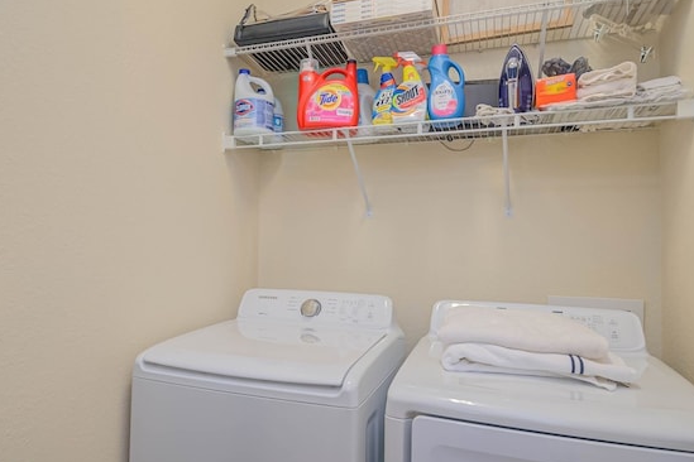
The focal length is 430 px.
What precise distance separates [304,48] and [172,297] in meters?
1.14

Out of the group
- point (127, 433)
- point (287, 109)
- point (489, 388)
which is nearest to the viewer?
point (489, 388)

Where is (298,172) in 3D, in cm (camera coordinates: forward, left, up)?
(206, 23, 29)

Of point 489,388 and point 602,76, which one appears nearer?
point 489,388

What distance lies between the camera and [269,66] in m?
1.97

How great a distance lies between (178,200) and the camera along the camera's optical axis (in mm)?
1534

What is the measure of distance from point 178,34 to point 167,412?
1.26m

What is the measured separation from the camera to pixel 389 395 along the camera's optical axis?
1.03m

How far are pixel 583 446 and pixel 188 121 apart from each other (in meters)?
1.53

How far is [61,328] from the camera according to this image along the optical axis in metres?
1.09

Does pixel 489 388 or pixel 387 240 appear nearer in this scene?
pixel 489 388

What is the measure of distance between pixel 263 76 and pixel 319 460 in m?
1.68

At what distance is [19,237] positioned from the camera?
3.23ft

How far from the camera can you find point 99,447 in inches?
48.0

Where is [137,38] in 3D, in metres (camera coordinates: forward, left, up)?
(1.32, 0.66, 0.61)

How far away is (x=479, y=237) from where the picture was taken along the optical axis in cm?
179

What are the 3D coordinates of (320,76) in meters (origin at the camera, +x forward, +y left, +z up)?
(1.74, 0.11, 0.64)

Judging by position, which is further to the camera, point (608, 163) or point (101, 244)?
point (608, 163)

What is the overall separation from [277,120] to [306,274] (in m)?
0.72

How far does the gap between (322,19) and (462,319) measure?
1.23m

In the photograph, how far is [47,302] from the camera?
1054mm

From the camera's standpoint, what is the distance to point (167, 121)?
1.47 metres

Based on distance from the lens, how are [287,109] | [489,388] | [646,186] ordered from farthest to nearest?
[287,109], [646,186], [489,388]
